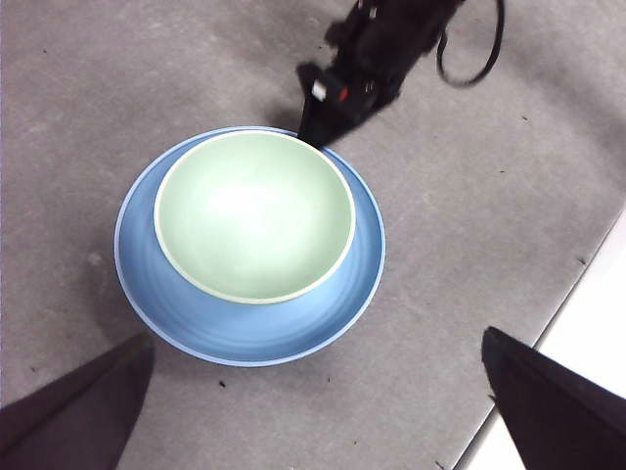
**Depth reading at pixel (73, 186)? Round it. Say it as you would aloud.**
thirty-six centimetres

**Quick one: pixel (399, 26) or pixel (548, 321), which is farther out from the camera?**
pixel (548, 321)

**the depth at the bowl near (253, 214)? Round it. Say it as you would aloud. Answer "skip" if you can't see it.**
thirty-four centimetres

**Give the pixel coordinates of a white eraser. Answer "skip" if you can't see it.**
skip

